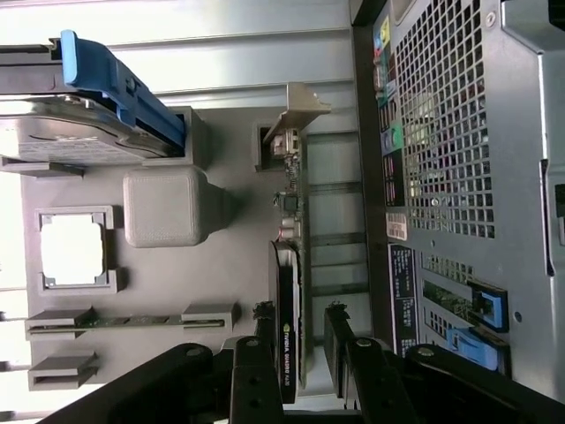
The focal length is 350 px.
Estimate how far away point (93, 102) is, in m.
0.122
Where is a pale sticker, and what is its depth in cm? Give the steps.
Position in the image: (397, 229)
Endpoints: (396, 213), (396, 238)
Apparent span = 238 - 213 = 25 px
Physical span ≈ 1.7 cm
Depth = focal length · physical span / apparent span = 350 · 1.7 / 25 = 23.8 cm
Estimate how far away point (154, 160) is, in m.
0.222
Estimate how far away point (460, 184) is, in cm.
15.1
